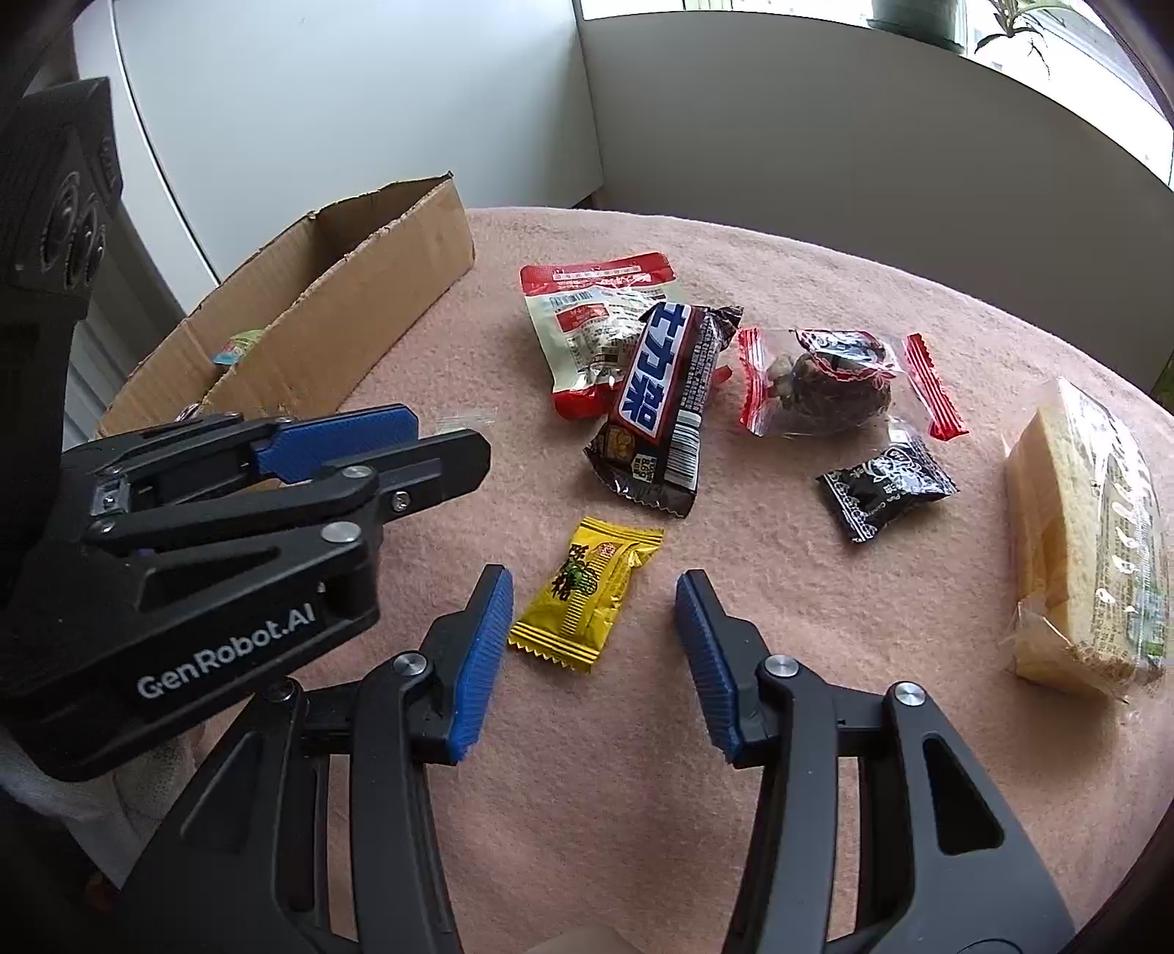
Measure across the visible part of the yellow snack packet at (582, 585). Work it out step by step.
Physical size ≈ 2.0 cm
Opposite edges: (557, 572), (620, 606)
Size in the image = √((620 - 557)² + (606 - 572)²) = 72 px
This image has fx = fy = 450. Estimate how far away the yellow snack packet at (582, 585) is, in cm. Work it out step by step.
Distance = focal length · physical size / size in the image = 450 · 2.0 / 72 = 12.5 cm
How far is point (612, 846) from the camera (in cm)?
8.1
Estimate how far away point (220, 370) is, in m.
0.24
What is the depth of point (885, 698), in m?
0.06
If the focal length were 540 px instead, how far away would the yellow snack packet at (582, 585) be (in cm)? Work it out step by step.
Distance = focal length · physical size / size in the image = 540 · 2.0 / 72 = 15.0 cm
